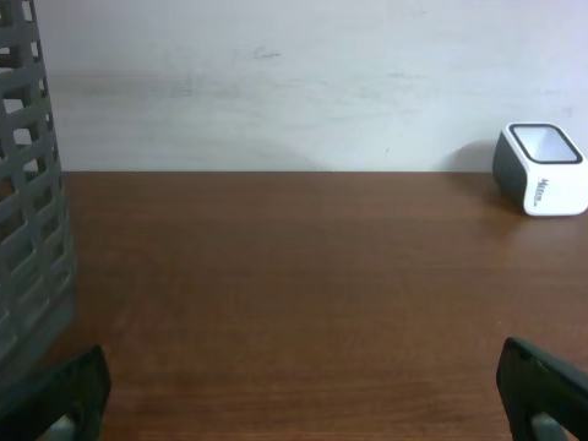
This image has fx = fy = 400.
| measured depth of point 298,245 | 43.9 centimeters. |
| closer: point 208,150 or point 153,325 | Point 153,325. |
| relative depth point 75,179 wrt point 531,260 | 19.6 centimeters. |
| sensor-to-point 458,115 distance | 58.9 centimeters. |
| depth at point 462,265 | 40.5 centimeters. |
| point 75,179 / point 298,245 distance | 38.3 centimeters. |
